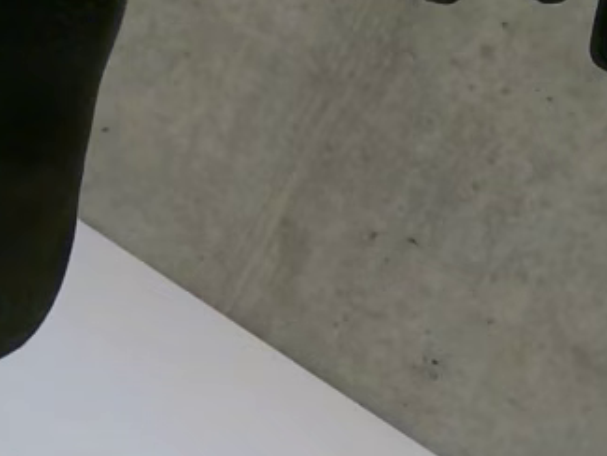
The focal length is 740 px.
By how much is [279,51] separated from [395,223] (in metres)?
0.201

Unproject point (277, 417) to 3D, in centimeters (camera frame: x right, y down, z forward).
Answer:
(-2.1, 15.8, 61.7)

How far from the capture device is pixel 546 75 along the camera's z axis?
24.87 inches

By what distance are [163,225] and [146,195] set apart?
0.118 ft

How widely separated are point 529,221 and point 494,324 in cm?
10.1

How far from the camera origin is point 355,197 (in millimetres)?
708

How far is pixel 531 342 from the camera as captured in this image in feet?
2.139

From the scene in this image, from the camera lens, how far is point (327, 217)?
720mm

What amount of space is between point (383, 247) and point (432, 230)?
0.165ft

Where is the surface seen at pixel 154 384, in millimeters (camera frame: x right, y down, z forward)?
(-114, 121, 585)

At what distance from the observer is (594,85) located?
2.021 ft

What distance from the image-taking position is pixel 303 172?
2.386ft

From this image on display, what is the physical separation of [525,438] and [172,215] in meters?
0.416

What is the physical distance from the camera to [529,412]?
65.7 cm

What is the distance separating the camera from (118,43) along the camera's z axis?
0.797 meters

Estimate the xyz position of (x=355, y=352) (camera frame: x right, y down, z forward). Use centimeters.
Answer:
(5.2, 12.2, 71.9)

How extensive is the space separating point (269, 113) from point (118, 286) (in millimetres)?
220

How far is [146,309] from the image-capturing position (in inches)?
27.76
